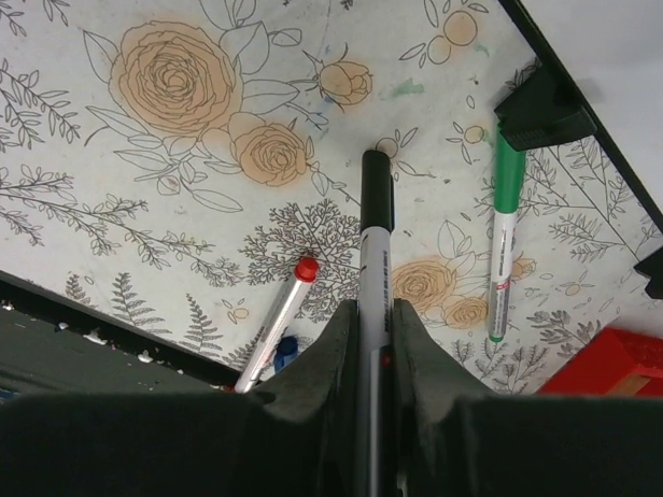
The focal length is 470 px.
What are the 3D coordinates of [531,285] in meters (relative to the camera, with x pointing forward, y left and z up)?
(0.253, -0.113, -0.021)

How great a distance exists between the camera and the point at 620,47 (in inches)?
5.10

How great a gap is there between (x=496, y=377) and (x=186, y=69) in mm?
267

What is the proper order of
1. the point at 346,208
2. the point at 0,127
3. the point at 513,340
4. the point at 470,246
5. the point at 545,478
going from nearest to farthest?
the point at 545,478
the point at 0,127
the point at 346,208
the point at 470,246
the point at 513,340

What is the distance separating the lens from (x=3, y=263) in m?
0.201

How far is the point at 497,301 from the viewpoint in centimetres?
24.3

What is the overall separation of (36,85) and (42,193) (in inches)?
1.66

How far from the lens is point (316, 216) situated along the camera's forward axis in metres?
0.205

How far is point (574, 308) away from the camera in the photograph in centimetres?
27.3

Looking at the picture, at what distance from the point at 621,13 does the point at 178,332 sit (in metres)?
0.225

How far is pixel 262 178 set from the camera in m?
0.189

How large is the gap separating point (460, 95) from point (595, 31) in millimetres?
54

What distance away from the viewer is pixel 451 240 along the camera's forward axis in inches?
8.80

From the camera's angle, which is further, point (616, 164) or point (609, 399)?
point (616, 164)

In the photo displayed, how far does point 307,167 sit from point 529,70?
0.093m

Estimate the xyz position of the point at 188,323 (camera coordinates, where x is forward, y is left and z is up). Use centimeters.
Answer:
(23.8, 7.0, -3.7)

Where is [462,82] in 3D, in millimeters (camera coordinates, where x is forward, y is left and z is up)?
(171, -49, 63)

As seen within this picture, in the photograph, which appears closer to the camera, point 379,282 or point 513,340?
point 379,282

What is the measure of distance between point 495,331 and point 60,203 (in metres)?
0.220

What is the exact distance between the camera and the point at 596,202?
218 millimetres

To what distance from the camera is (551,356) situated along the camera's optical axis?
304 mm

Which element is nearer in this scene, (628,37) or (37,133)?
(628,37)

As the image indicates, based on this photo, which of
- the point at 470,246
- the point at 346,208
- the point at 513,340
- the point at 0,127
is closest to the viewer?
the point at 0,127
